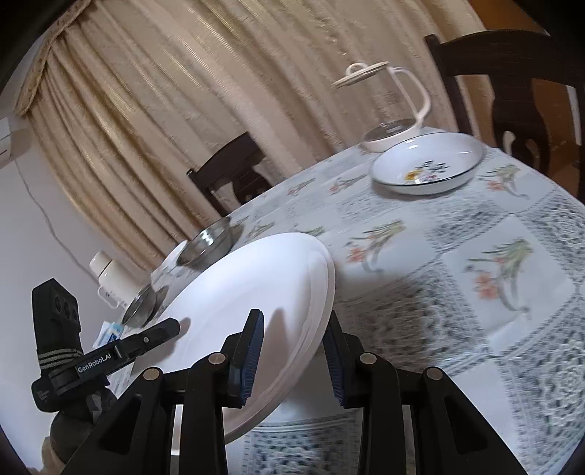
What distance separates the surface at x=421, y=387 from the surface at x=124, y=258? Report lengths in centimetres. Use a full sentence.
The distance of the surface at x=421, y=387 from the surface at x=124, y=258 is about 156.7 cm.

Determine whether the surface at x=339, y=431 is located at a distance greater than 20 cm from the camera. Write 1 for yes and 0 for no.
0

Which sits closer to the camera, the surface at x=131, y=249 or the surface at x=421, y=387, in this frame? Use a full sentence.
Comparing the surface at x=131, y=249 and the surface at x=421, y=387, the smaller distance from the camera belongs to the surface at x=421, y=387.

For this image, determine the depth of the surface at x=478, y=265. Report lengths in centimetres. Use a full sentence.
The camera sees the surface at x=478, y=265 at a depth of 14.4 cm.

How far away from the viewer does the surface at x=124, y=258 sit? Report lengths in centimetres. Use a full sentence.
Measured from the camera, the surface at x=124, y=258 is 114.8 cm away.

